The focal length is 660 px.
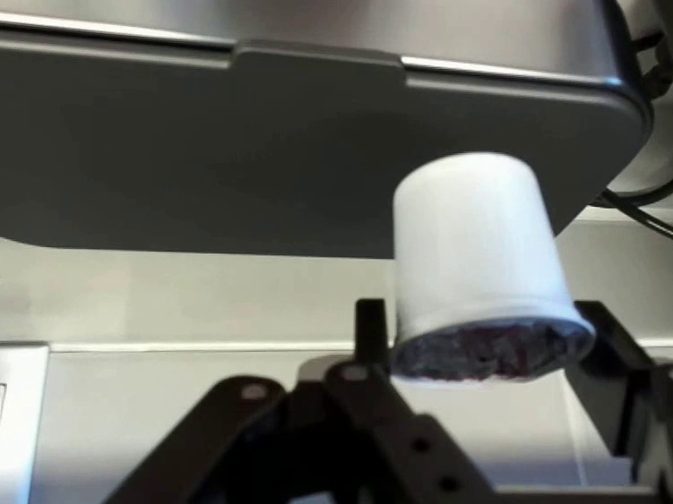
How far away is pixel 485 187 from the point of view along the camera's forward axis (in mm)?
163

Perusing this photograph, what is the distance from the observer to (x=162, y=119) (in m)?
0.196

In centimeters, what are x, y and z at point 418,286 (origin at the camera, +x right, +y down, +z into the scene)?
(2.0, 0.8, 15.7)

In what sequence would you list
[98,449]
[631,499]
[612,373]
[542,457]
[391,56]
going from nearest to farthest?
[631,499], [612,373], [391,56], [98,449], [542,457]

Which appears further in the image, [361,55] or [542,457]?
[542,457]

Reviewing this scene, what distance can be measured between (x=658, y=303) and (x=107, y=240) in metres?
0.382

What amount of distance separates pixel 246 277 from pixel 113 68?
0.853 feet

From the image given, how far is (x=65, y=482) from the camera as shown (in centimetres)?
36.3

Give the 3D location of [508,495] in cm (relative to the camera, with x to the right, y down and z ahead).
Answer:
(2.5, 3.5, 9.3)

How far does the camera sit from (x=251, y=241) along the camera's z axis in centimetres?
26.7

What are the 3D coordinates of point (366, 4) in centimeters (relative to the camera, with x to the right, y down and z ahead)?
(0.9, -7.1, 19.2)

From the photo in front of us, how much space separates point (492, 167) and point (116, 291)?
1.002ft

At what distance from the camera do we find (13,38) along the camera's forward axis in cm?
16.9

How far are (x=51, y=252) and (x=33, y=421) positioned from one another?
0.105 meters

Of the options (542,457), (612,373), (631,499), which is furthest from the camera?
(542,457)

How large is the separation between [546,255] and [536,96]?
6.2 centimetres

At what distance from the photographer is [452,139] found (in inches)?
8.29

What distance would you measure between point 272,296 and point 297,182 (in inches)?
8.10

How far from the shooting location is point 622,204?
0.358 meters

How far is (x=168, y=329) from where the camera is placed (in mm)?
407

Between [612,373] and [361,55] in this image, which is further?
[361,55]

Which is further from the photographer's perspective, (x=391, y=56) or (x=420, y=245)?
(x=391, y=56)

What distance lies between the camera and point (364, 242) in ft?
0.895
